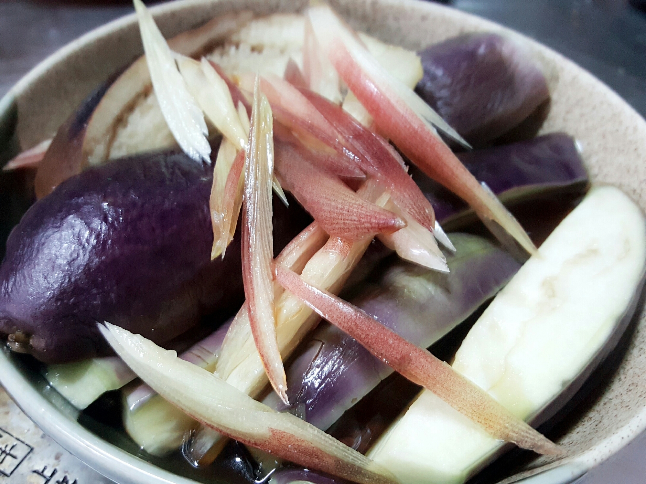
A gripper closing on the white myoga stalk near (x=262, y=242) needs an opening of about 6 mm.
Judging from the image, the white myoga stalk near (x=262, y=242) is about 66 mm long.
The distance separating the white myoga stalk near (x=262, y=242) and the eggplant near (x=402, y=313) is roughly 34 mm.
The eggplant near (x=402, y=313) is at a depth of 130 mm.
